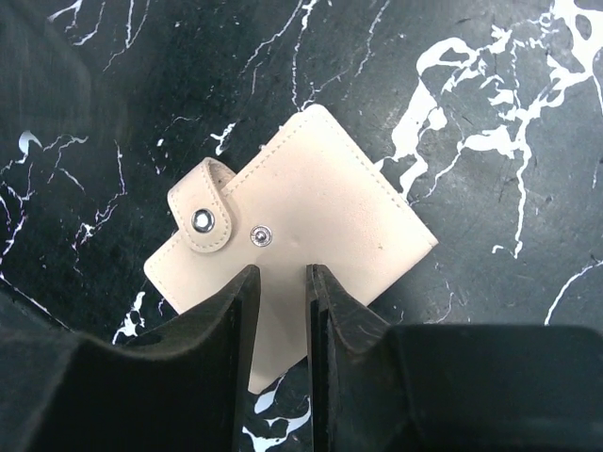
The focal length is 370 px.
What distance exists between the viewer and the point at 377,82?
0.151m

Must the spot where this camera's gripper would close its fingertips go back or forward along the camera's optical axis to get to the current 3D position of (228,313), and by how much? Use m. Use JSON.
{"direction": "back", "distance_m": 0.058}

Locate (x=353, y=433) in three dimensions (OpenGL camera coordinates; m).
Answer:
(0.009, -0.034, -0.061)

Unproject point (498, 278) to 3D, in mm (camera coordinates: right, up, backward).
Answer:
(81, -20, -151)

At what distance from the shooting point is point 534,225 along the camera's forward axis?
146 mm

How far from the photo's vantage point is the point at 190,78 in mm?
166

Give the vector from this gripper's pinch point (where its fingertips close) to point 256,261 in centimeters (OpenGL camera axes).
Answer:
(-1.1, 0.4, -0.4)

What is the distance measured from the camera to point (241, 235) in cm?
15.3

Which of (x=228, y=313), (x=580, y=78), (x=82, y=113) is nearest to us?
(x=228, y=313)

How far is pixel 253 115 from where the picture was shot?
0.533ft

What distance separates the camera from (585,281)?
14.5 cm

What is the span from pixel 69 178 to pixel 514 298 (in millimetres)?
214

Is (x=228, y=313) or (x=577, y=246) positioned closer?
(x=228, y=313)

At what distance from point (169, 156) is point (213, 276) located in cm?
6.1

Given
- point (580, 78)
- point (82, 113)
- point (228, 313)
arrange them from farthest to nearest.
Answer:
point (82, 113), point (580, 78), point (228, 313)

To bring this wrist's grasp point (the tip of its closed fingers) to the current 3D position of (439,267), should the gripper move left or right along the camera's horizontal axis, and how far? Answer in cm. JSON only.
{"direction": "right", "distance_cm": 6.6}

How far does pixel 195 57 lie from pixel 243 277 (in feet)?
0.343

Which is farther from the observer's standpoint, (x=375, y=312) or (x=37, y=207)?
(x=37, y=207)

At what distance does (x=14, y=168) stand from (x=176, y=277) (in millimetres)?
113

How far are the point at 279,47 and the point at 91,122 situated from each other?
3.87 inches

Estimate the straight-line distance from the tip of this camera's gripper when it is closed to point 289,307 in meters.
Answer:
0.017

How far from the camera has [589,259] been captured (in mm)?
144

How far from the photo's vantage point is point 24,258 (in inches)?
7.73

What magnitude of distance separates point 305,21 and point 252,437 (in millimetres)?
194

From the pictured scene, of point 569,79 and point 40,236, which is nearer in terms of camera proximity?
point 569,79

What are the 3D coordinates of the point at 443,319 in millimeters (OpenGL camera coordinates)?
(60, -39, -158)

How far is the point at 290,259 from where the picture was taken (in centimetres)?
15.1
